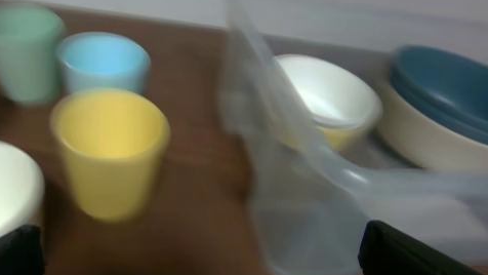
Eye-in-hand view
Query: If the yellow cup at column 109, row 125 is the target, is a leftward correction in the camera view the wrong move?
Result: no
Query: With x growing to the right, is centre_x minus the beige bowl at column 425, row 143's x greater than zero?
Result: no
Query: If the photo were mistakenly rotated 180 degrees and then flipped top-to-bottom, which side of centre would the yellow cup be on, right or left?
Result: right
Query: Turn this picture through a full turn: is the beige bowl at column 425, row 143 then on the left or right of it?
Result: right
